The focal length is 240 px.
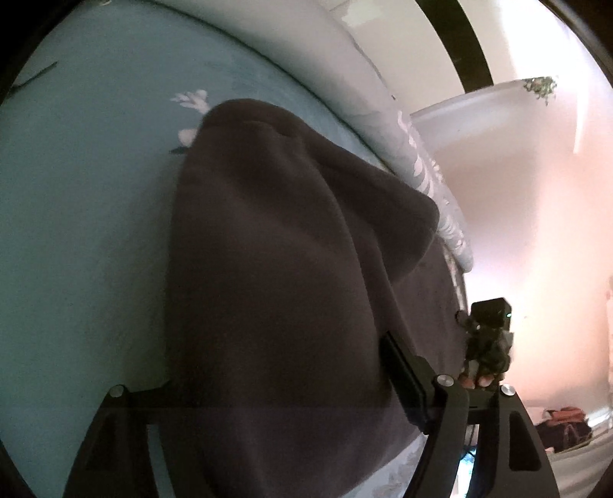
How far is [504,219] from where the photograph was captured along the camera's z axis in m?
1.670

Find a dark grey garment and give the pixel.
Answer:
[276, 245]

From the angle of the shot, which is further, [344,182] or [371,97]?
[371,97]

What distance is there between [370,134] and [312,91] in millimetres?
114

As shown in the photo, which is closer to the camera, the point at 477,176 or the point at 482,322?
the point at 482,322

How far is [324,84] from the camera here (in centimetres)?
23.2

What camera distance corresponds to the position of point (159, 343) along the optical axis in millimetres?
86

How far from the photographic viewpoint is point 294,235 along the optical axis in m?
0.106

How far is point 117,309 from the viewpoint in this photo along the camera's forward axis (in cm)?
7.5

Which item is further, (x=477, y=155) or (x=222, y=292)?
(x=477, y=155)

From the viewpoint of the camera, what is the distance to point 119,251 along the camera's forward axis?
0.080 m

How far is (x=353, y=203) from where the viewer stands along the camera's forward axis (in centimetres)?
15.7

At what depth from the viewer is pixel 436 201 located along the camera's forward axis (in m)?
0.499

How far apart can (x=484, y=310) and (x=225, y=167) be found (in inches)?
16.52

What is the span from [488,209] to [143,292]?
2.605m

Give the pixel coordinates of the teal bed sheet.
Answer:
(84, 214)

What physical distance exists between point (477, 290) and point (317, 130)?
7.225 ft

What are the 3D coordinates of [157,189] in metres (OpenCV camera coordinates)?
(-0.079, -0.041, 0.099)

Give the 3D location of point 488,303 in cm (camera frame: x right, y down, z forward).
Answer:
(30.7, 5.9, 31.7)
